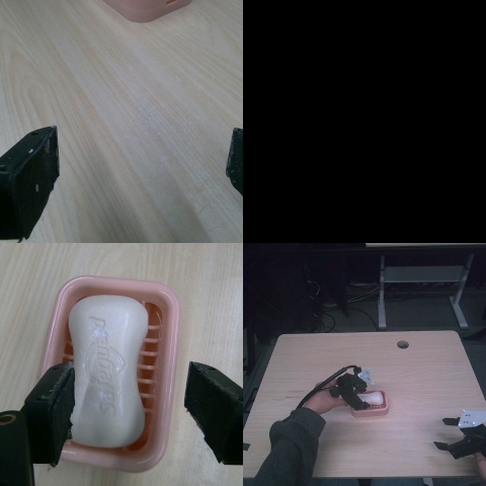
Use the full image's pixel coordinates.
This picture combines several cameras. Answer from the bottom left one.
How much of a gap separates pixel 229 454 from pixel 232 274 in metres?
0.16

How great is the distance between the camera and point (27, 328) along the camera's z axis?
0.584ft

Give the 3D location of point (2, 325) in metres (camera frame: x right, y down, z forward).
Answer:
(-0.100, -0.033, 0.179)

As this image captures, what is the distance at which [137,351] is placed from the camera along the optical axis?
0.427 ft

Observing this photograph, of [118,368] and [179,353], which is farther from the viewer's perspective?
[179,353]

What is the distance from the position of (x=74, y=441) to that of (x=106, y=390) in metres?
0.04

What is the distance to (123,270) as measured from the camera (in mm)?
184

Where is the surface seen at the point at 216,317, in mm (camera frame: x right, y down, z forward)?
(74, -37, 175)

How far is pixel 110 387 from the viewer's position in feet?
0.39

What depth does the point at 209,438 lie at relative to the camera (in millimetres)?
83

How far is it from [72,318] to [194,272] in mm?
113

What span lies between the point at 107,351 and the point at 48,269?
11.4cm

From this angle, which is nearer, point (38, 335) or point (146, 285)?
point (146, 285)

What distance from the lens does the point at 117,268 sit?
0.605 feet

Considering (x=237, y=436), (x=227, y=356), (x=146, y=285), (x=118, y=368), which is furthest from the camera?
(x=227, y=356)

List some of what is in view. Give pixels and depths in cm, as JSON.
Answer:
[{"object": "pink soap dish", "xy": [167, 334], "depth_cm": 14.0}, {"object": "white soap bar", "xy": [106, 373], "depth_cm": 12.1}]

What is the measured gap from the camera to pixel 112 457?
131mm

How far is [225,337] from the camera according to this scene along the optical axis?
17.2cm
